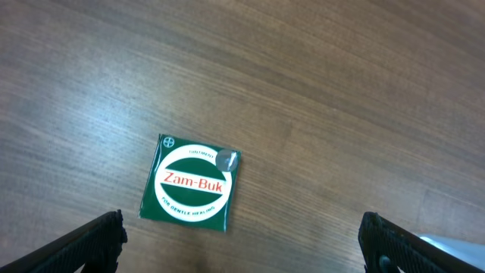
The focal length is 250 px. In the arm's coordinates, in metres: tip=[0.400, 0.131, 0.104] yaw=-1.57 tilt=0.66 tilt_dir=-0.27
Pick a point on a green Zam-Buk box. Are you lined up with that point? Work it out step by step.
Green Zam-Buk box: pixel (191, 183)
Spot straight below the gripper: (216, 203)
Offset right in the image ≈ -0.019 m
Offset up in the image ≈ 0.014 m
Image right, in the arm's axes = (cos(yaw), sin(yaw)) = (cos(-1.57), sin(-1.57)) = (0.001, -1.000)
Image up, in the arm's axes = (-sin(yaw), cos(yaw)) = (1.000, 0.001)
Move = offset right * image right + offset up * image up = -0.019 * (0.001, -1.000) + 0.014 * (1.000, 0.001) = (0.014, 0.019) m
Goal = tip + move = (0.400, 0.131) + (0.014, 0.019) = (0.414, 0.150) m
Distance to move = sqrt(0.014^2 + 0.019^2) = 0.024 m
Lined up (within 0.02 m)? 0.024 >= 0.02, so no
